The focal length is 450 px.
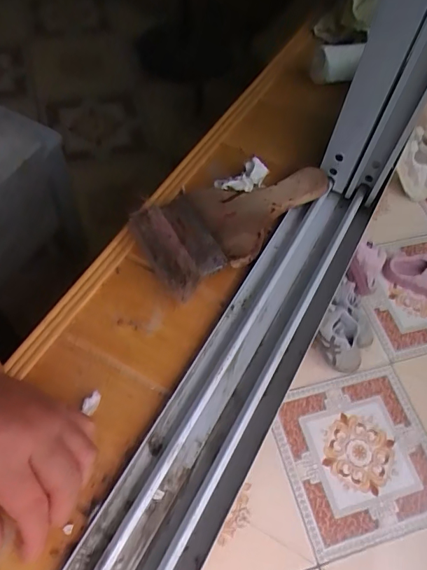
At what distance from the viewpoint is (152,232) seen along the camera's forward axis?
0.386 m

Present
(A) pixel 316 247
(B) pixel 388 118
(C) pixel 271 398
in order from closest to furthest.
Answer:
(C) pixel 271 398, (B) pixel 388 118, (A) pixel 316 247

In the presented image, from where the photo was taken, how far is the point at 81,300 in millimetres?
374

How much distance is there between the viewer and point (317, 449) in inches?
46.89

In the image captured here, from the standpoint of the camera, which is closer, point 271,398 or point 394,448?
point 271,398

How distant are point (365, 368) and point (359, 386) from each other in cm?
7.8

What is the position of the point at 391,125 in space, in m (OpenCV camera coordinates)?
(0.155, -0.139, 0.389)

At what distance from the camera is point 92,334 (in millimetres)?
364

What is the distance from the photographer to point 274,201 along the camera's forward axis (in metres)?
0.418

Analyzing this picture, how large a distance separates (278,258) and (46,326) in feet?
0.685

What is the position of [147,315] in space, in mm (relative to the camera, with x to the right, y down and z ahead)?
(-55, 25, 374)

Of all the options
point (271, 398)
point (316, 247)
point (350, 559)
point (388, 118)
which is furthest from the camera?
point (350, 559)

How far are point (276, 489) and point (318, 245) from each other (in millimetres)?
916

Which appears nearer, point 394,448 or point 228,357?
point 228,357

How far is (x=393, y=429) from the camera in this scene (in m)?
1.238

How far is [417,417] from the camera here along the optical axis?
1263 millimetres

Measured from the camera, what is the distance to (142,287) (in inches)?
15.53

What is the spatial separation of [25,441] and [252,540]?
38.75 inches

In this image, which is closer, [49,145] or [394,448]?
[49,145]

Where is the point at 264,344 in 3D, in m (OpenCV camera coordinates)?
(0.043, 0.050, 0.375)

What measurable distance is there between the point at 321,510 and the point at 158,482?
982mm

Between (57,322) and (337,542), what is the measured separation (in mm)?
1022

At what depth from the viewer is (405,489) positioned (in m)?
1.153
